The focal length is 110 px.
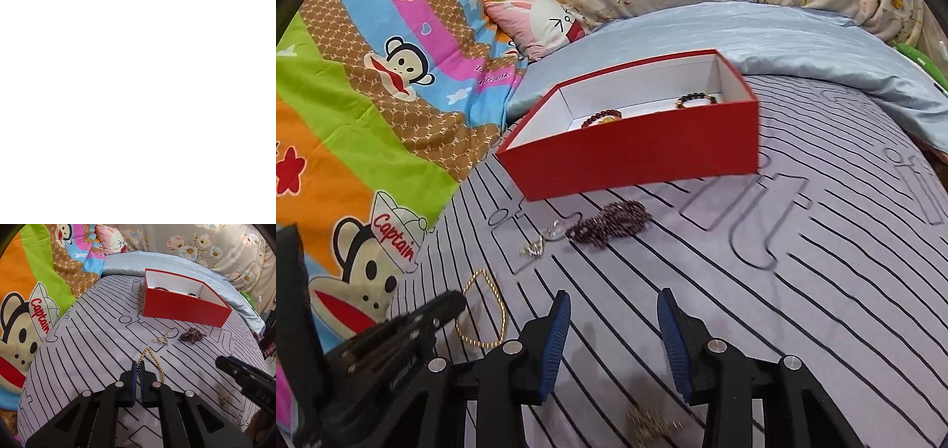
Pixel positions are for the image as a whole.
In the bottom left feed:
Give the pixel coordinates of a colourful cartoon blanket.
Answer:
(31,281)

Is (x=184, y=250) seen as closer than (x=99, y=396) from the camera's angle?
No

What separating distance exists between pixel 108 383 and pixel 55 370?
9.0 cm

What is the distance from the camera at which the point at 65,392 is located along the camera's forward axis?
10.7cm

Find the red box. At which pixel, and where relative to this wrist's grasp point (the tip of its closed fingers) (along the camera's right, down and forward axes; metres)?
[183,308], offset (0.093, -0.091, 0.069)

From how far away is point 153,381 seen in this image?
0.087m

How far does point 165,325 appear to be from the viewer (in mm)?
212

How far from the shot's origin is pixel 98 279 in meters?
0.363

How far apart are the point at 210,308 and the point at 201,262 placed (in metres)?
1.145

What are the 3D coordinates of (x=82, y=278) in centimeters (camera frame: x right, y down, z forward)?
(-22.8, -23.5, 34.1)

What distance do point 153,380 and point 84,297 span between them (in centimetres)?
27.6

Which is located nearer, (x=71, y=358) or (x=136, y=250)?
(x=71, y=358)

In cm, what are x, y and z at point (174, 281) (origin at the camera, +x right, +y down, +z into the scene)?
(12.8, -18.8, 31.8)

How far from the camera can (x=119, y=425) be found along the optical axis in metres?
0.094

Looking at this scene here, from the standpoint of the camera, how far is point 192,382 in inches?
5.39

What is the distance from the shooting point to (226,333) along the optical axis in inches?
8.64

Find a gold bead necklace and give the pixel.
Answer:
(156, 360)

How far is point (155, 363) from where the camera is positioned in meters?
0.155

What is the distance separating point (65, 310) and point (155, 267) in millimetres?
423
